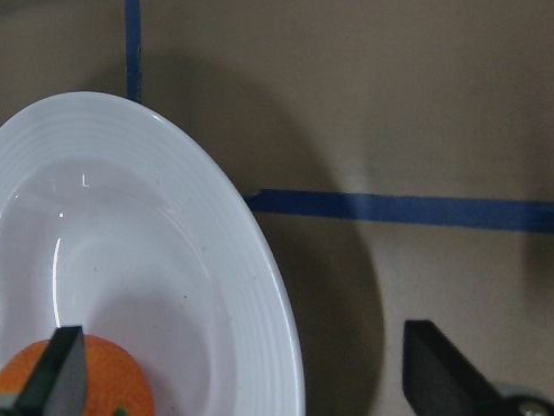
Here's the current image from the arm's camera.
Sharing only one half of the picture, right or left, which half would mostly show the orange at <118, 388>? left
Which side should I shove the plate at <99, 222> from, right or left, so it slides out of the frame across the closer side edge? right
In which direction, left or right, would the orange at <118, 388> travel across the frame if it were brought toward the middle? right
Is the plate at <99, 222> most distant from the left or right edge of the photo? right
